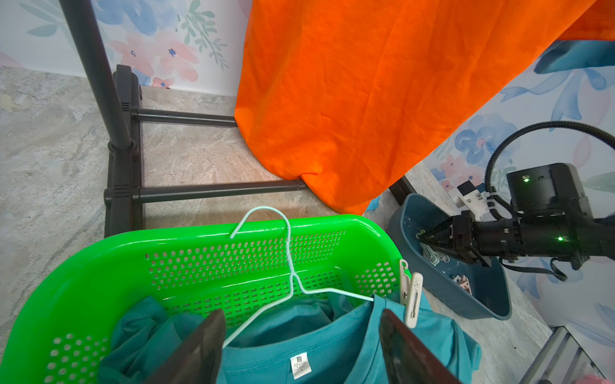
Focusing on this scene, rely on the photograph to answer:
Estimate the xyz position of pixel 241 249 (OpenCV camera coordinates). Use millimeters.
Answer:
(-70, 58, 247)

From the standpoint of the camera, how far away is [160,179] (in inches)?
13.39

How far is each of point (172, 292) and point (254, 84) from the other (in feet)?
1.121

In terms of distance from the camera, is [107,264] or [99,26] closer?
[107,264]

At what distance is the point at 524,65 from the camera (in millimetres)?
207

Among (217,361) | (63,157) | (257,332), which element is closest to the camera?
(217,361)

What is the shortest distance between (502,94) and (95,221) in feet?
2.999

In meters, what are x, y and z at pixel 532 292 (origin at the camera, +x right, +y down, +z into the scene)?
(0.605, 0.240, 0.566)

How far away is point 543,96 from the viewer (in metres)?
0.520

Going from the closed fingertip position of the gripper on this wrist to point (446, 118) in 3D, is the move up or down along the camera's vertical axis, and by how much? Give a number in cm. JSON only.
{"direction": "up", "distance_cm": 13.6}

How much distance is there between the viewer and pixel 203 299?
26.7 cm

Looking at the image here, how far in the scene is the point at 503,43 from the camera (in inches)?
8.11

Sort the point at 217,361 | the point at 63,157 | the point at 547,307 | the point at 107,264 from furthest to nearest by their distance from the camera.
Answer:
the point at 547,307 > the point at 63,157 > the point at 107,264 > the point at 217,361

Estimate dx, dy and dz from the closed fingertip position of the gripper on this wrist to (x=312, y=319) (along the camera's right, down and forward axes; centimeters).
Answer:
(1.2, 9.6, 17.6)

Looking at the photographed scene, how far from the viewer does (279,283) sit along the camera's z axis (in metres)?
0.312

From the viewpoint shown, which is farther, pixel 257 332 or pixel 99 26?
pixel 99 26

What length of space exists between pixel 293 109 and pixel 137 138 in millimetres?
251

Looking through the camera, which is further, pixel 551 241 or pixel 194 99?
pixel 194 99

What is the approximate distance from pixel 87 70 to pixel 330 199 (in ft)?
1.164

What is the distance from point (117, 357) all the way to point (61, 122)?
0.342 m

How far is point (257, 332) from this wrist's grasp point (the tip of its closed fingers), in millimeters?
179

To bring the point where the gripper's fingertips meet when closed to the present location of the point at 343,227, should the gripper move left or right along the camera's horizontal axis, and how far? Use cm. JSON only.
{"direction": "right", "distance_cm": 5.7}

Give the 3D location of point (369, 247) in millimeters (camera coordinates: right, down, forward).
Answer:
(100, 74, 326)

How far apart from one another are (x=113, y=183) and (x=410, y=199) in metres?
0.517

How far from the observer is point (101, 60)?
0.723 ft

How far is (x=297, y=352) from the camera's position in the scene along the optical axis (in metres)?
0.227

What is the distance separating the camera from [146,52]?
42.0 centimetres
